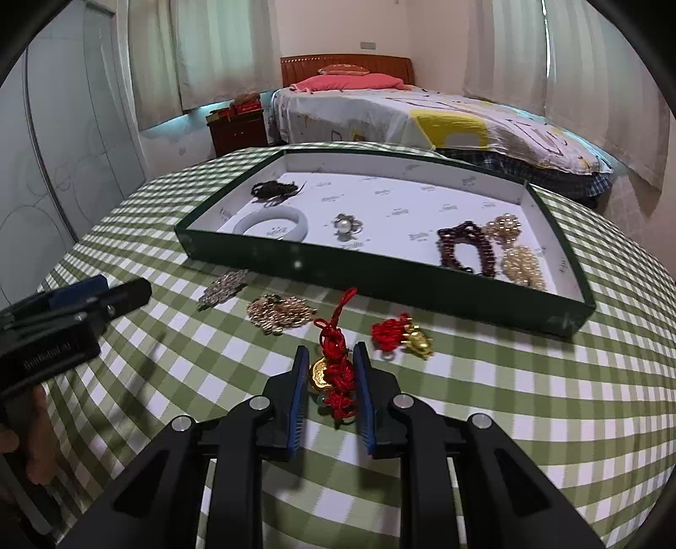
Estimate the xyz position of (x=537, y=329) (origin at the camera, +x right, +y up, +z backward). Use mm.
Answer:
(136, -26, -127)

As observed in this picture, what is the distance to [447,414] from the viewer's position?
0.106 m

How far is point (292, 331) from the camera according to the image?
0.150 metres

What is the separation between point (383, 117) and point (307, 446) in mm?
608

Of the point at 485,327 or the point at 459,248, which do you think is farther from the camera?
the point at 459,248

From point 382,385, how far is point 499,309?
0.316 ft

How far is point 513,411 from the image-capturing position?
0.326ft

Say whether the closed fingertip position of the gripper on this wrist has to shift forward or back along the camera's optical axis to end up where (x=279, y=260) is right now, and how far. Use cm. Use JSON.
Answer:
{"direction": "forward", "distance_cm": 3.9}

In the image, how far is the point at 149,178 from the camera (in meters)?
1.885

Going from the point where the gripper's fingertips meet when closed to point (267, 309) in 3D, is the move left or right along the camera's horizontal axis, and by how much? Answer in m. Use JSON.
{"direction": "left", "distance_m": 0.039}

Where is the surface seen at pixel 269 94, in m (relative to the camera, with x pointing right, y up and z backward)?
(-0.516, 1.710, -1.741)

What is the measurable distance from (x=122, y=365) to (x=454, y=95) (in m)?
2.353

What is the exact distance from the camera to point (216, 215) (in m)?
0.234

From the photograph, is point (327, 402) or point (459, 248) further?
point (459, 248)

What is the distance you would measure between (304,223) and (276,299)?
82mm

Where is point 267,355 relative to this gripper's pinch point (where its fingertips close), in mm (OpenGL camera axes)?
(-36, 0, -11)

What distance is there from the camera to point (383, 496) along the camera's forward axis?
83mm

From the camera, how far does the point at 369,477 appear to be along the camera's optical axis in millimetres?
90

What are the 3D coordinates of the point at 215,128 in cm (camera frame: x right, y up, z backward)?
(-88.4, 125.8, -158.6)

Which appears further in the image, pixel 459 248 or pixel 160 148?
pixel 160 148

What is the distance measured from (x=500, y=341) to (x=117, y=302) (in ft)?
0.724

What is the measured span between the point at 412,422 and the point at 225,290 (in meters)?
0.152

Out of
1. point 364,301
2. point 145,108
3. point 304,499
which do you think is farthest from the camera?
point 145,108

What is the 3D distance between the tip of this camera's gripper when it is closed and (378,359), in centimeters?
2.6

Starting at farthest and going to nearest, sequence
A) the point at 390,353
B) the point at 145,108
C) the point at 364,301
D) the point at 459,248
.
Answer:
the point at 145,108 → the point at 459,248 → the point at 364,301 → the point at 390,353

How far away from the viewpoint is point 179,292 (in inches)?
7.20

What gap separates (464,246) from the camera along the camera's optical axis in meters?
0.191
